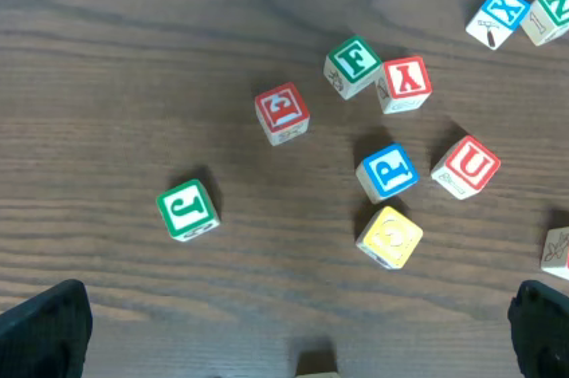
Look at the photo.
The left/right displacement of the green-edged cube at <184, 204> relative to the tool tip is seven centimetres to the left.
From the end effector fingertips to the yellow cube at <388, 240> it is twenty centimetres.
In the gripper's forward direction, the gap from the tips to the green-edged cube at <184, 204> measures seventeen centimetres.
